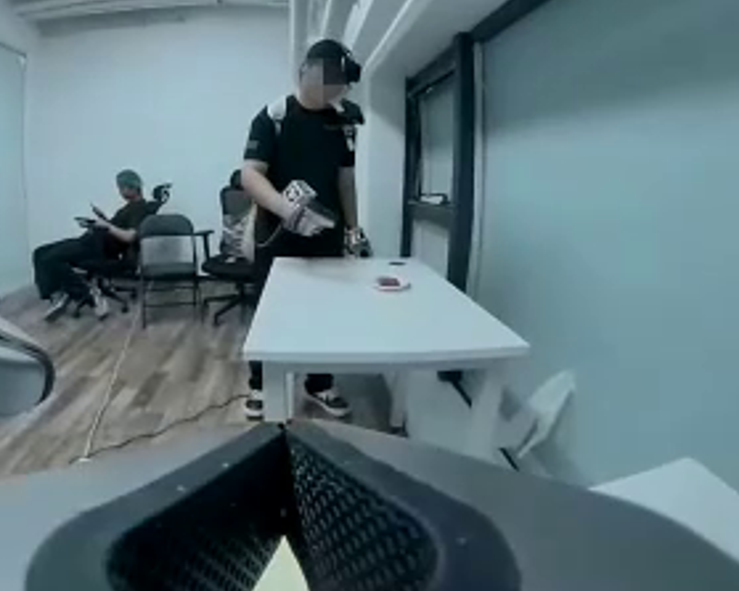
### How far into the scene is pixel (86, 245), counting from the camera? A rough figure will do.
about 2.73 meters

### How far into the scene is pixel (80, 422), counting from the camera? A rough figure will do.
about 1.53 meters

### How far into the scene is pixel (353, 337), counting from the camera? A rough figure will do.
about 0.89 meters

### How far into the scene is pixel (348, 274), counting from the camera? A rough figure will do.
about 1.44 meters

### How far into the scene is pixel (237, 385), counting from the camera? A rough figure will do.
about 2.06 meters

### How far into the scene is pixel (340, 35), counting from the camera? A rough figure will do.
about 2.13 meters

